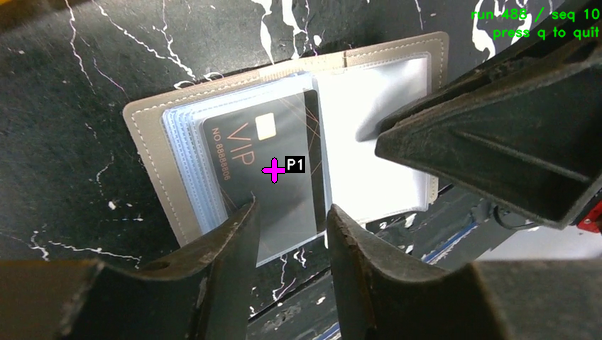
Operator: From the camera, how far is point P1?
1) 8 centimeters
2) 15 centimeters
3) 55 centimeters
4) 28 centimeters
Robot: 2
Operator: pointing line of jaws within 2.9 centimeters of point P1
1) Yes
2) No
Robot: 1
